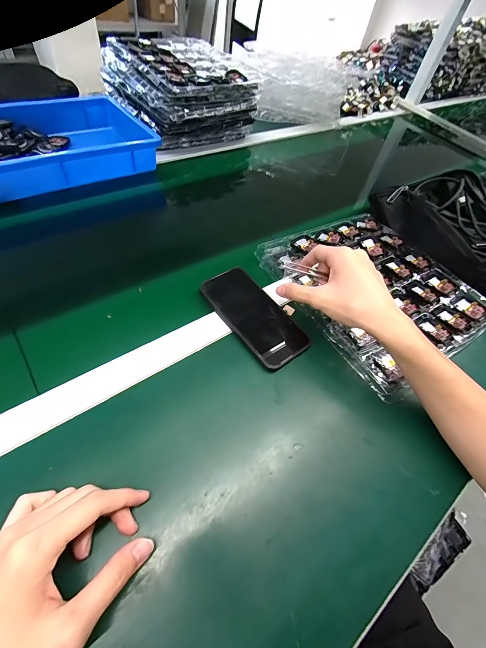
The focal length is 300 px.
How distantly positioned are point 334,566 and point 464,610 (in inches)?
36.33

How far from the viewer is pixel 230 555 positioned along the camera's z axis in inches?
10.43

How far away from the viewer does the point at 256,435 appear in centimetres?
33.2

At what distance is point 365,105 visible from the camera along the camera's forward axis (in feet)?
3.248

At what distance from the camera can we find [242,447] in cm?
32.1

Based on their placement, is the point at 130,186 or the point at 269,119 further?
the point at 269,119

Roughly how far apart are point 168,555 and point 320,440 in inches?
7.17

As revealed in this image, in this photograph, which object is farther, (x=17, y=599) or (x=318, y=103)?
(x=318, y=103)

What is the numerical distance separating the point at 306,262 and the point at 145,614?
39.5 centimetres

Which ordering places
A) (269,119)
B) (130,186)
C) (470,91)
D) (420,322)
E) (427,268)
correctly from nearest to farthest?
(420,322)
(427,268)
(130,186)
(269,119)
(470,91)

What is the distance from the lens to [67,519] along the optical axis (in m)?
0.214

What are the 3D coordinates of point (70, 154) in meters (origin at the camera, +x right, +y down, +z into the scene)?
(-0.287, -0.282, 0.504)

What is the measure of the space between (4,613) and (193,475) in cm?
15.2

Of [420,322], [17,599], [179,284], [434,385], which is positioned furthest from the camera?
[179,284]

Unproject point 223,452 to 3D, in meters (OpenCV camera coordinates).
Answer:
(-0.020, 0.133, 0.314)

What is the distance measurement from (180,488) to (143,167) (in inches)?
22.36

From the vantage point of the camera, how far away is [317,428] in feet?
1.128

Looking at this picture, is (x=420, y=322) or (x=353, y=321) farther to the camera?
(x=420, y=322)

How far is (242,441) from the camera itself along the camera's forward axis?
12.80 inches

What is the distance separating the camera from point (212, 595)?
0.248m

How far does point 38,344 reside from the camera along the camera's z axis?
0.524 metres

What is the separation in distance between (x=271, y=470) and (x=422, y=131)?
1.312 m

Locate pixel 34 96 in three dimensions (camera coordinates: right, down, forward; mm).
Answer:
(-431, -471, 627)
